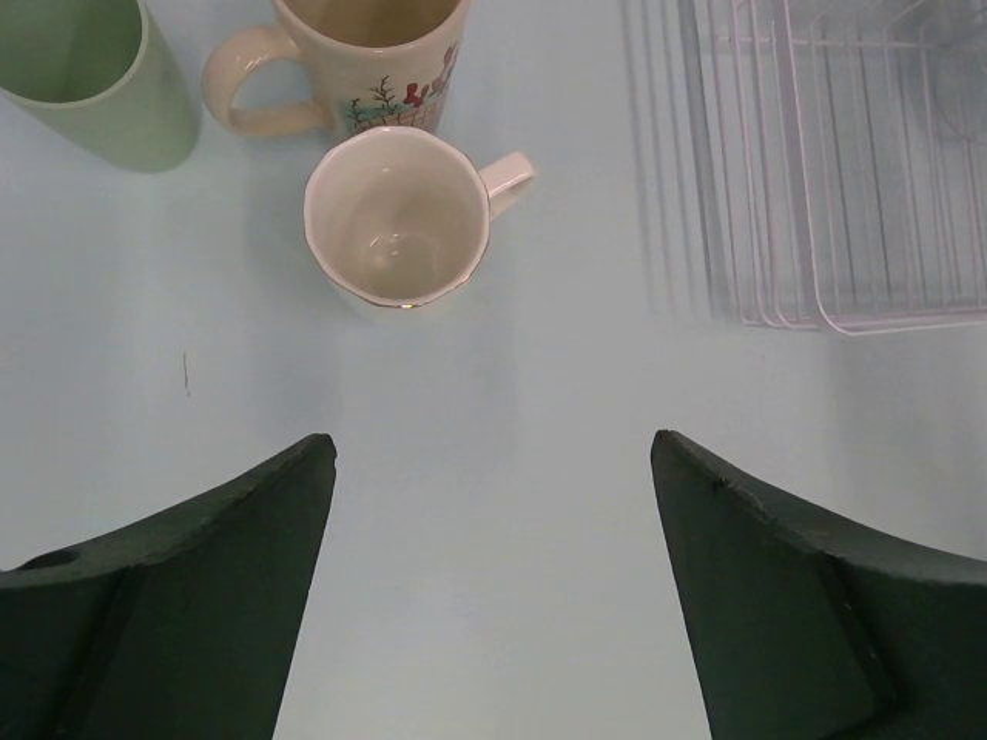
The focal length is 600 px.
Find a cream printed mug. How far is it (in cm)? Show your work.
Position in the image: (378, 62)
Opposite edges: (205, 70), (452, 70)
Apparent size = 452 − 205 = 247 px
Physical size ≈ 11.1 cm
Depth = focal length × physical size ÷ apparent size = 600 × 11.1 ÷ 247 = 27.0 cm
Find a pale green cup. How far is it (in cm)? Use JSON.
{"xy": [93, 77], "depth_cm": 33.4}
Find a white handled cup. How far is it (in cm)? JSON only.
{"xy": [398, 216], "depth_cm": 35.5}
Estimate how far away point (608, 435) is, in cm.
39.5
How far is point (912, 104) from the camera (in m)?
0.448
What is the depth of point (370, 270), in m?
0.376
